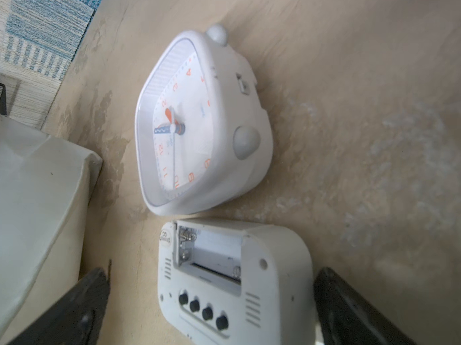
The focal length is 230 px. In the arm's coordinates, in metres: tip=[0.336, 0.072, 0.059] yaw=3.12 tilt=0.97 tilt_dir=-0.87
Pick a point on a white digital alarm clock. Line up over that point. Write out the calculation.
White digital alarm clock: at (235, 287)
Spot straight below the gripper: (240, 274)
Error right in the picture ≈ -0.003 m
Error up in the picture ≈ -0.006 m
Picture right, in the arm's axes = (cos(yaw), sin(yaw)) = (cos(3.12), sin(3.12)) = (-1.000, 0.022)
Picture up, in the arm's axes = (-sin(yaw), cos(yaw)) = (-0.022, -1.000)
Move = error right × picture right + error up × picture up = -0.003 × (-1.000, 0.022) + (-0.006) × (-0.022, -1.000) = (0.003, 0.006) m
Target = tip + move = (0.336, 0.072) + (0.003, 0.006) = (0.339, 0.078) m
Length of the move = √(0.003² + 0.006²) = 0.007 m
Lined up before moving (within 0.02 m)? 0.007 < 0.02, so yes
